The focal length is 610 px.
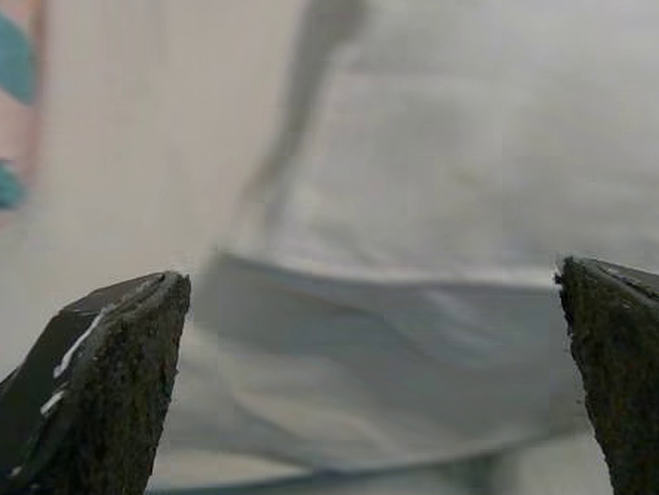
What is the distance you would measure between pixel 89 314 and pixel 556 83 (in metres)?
0.160

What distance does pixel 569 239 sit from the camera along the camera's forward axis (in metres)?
0.186

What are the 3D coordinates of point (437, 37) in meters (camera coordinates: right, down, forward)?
(0.038, -0.075, 0.213)

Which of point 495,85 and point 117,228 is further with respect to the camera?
point 117,228

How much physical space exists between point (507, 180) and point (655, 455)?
12.1 cm

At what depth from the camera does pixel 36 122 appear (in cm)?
32.6

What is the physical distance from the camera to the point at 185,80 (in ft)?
1.168

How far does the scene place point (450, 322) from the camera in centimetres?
23.0

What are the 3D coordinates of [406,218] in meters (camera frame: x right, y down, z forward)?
(0.025, -0.010, 0.200)

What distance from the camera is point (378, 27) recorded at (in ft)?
0.767

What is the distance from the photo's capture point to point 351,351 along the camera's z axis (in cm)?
29.8

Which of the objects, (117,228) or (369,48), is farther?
(117,228)

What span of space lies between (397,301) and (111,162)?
194 millimetres

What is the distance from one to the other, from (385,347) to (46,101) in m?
0.235

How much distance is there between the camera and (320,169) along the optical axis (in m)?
0.225

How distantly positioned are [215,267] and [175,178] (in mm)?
60

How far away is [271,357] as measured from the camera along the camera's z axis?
11.75 inches

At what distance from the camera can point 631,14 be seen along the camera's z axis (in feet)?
0.613

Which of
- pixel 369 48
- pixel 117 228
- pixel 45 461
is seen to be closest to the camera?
pixel 45 461

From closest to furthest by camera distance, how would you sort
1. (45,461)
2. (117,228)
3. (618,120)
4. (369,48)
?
(45,461) < (618,120) < (369,48) < (117,228)

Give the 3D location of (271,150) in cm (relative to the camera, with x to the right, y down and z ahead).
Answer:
(-3.2, -5.4, 33.1)

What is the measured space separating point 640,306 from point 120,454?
0.235ft
